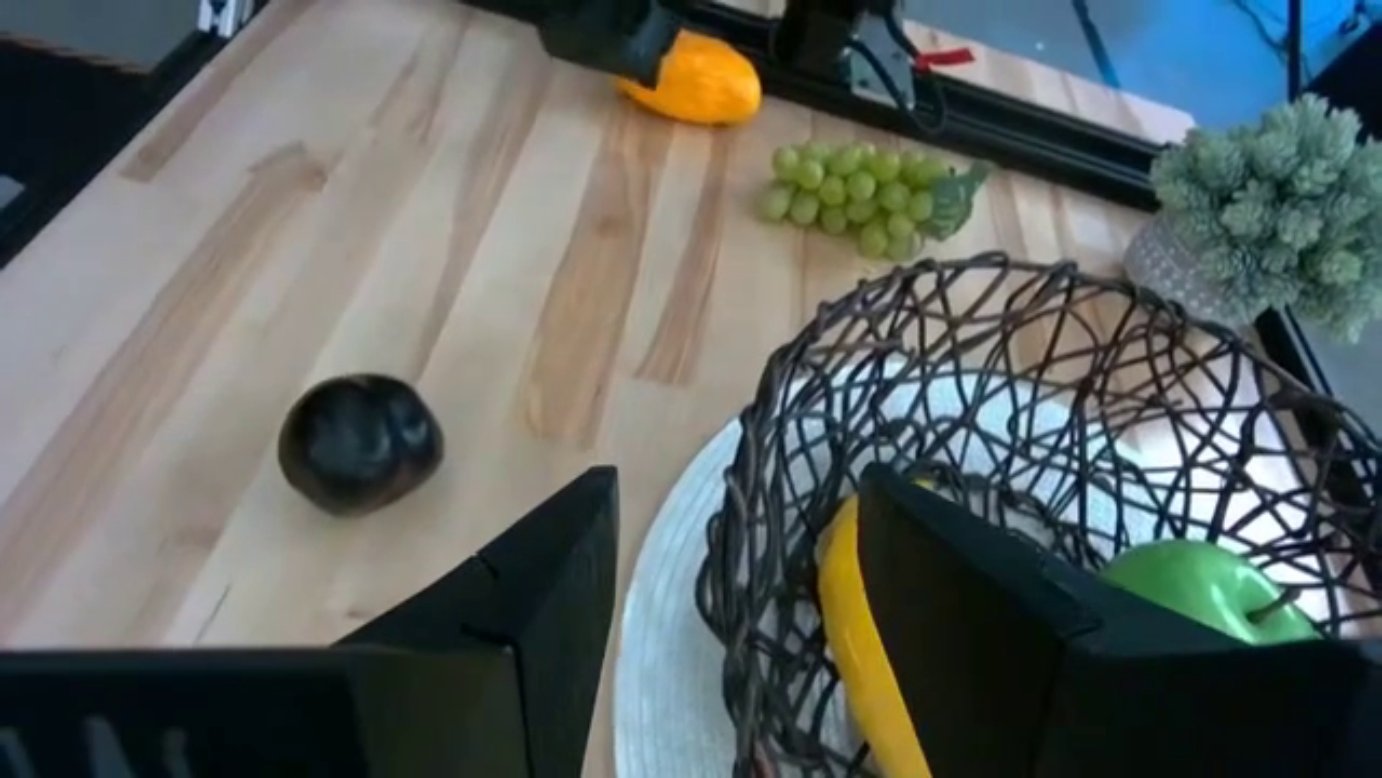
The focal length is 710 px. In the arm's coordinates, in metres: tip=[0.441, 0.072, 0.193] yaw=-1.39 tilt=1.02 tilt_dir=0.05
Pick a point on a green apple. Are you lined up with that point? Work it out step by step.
Green apple: pixel (1188, 573)
Going straight down, the gripper lands at: (604, 745)
Offset right in the image: about 0.218 m
Offset up in the image: about 0.056 m
Image right, in the arm's axes = (cos(yaw), sin(yaw)) = (cos(-1.39), sin(-1.39)) = (0.180, -0.984)
Image up, in the arm's axes = (-sin(yaw), cos(yaw)) = (0.984, 0.180)
Move = offset right * image right + offset up * image up = 0.218 * (0.180, -0.984) + 0.056 * (0.984, 0.180) = (0.094, -0.204) m
New position = tip + move = (0.441, 0.072) + (0.094, -0.204) = (0.535, -0.132) m
Length of the move = sqrt(0.094^2 + (-0.204)^2) = 0.225 m
Lined up (within 0.02 m)? 0.225 >= 0.02, so no
